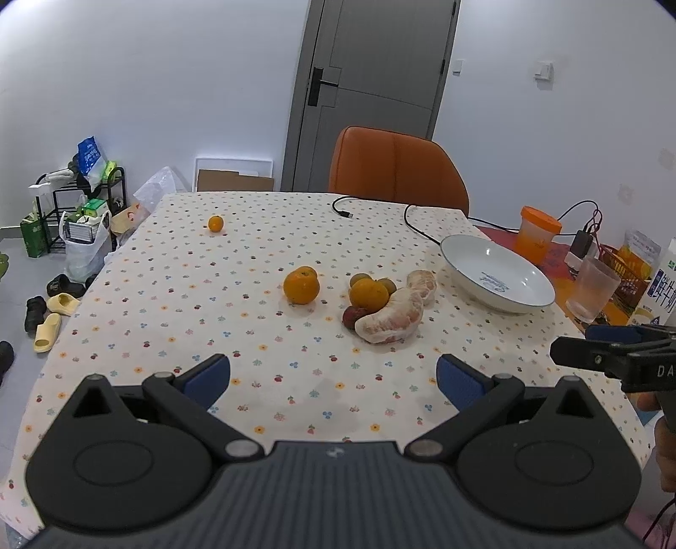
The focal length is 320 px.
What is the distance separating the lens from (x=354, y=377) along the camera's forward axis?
262 mm

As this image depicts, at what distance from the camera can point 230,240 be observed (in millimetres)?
429

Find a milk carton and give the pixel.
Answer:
(663,287)

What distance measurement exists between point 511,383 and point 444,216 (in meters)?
0.655

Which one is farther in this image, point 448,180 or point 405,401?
point 448,180

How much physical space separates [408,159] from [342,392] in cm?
75.0

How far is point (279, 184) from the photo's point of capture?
1733 mm

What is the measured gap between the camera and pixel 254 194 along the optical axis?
0.600m

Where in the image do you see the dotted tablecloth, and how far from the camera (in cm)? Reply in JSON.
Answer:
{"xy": [169, 296], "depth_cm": 30.6}

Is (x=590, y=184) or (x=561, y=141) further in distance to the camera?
(x=561, y=141)

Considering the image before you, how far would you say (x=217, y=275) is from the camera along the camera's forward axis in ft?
1.162

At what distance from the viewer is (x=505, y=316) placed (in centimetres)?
38.6

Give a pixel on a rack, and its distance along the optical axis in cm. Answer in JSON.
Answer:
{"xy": [123, 184], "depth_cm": 148.1}

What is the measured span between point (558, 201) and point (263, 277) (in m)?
1.082

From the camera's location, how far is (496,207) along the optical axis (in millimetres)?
1254

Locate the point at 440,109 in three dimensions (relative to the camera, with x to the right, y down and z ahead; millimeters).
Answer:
(633, -1041, 1620)

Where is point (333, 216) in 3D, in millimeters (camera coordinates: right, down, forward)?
(-4, -119, 563)

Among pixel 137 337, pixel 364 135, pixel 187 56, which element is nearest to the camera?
pixel 137 337

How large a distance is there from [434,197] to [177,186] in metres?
1.294

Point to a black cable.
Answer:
(405, 220)

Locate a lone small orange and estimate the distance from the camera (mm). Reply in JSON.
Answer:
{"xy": [216, 223], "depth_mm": 438}

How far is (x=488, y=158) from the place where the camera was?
127.2 centimetres
